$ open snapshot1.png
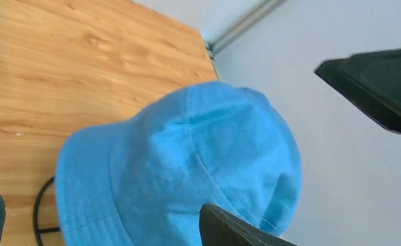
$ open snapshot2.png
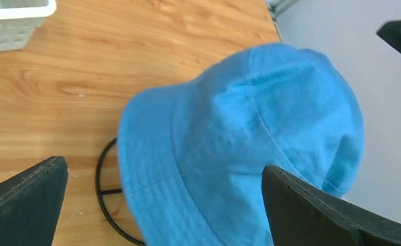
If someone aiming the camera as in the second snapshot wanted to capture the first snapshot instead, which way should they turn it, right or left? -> right
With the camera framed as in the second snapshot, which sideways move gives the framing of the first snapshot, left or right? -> right
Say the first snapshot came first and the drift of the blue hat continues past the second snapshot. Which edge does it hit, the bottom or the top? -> the top
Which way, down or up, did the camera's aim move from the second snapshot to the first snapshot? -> up
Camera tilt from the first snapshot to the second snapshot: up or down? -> down
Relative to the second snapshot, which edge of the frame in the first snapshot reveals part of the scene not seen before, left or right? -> right
